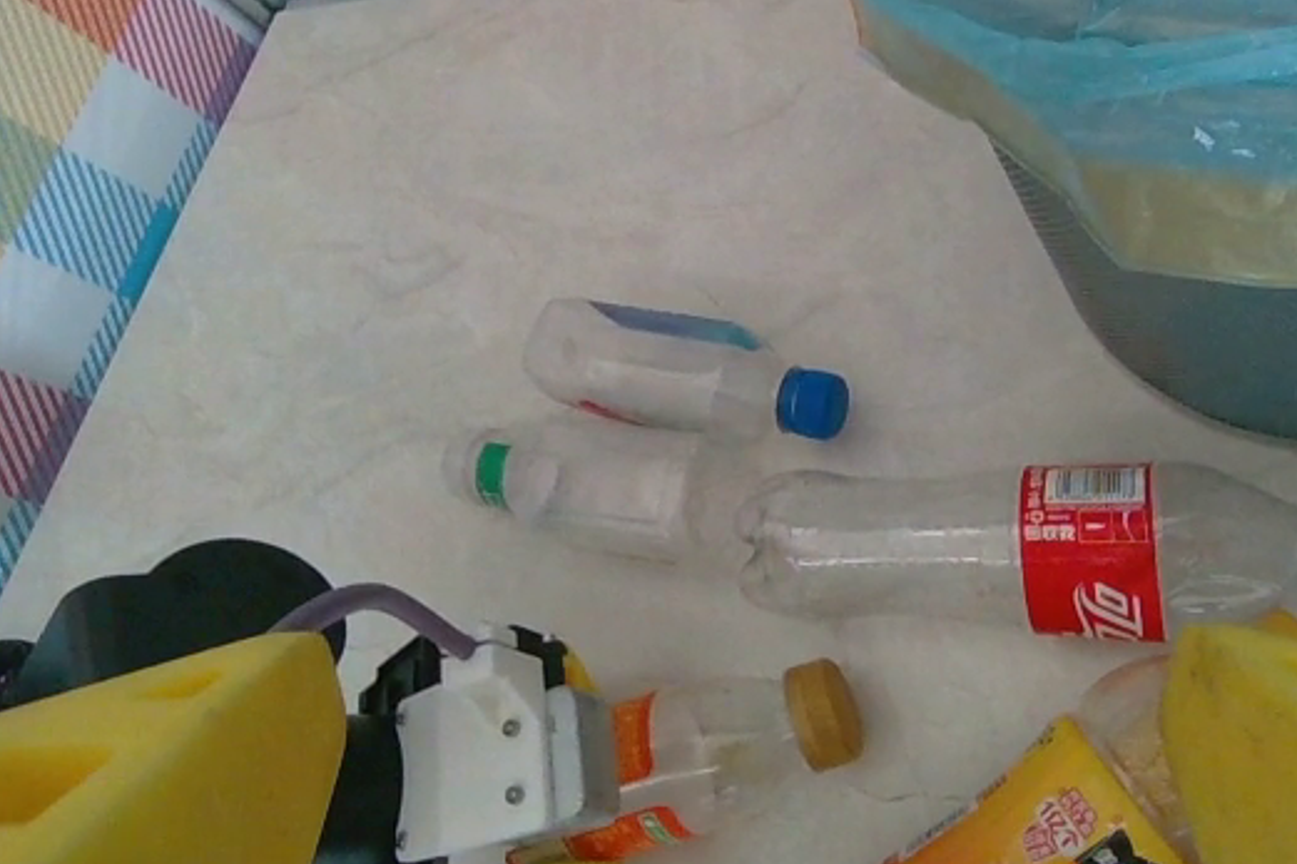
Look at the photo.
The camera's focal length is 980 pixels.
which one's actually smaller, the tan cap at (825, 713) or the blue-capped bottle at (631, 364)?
The tan cap.
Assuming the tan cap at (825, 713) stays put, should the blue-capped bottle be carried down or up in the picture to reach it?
Down.
